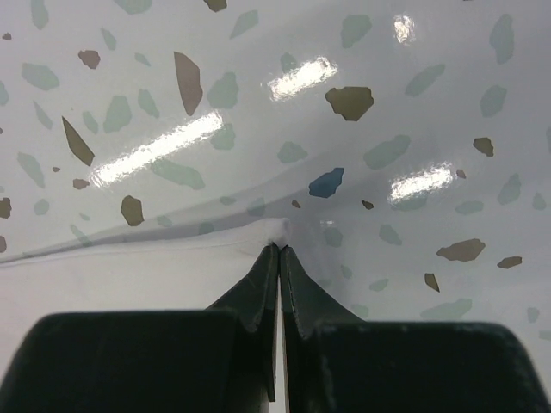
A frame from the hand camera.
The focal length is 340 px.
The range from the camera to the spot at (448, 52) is 131 mm.
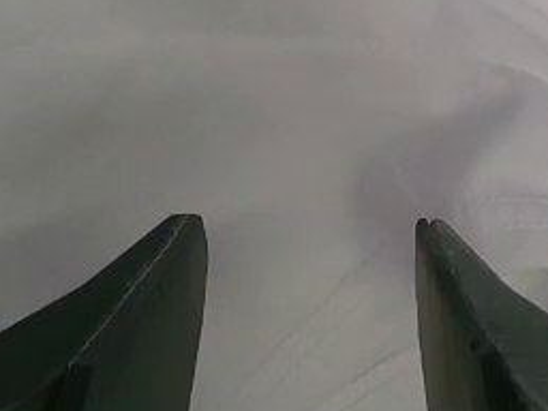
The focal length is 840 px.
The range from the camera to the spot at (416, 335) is 238 mm.
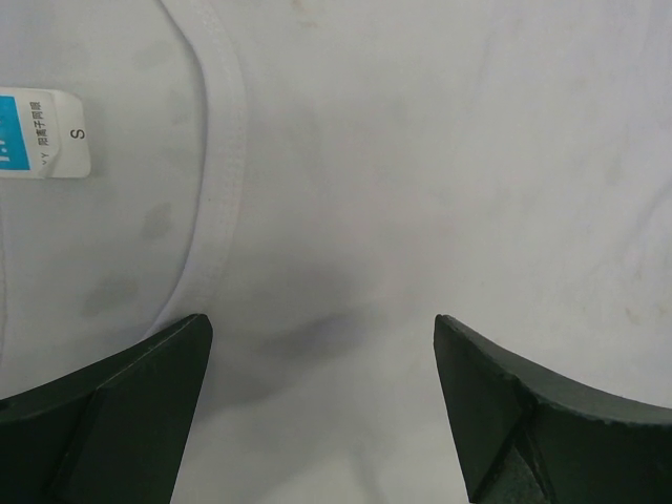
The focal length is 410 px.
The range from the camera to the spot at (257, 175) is 152 mm.
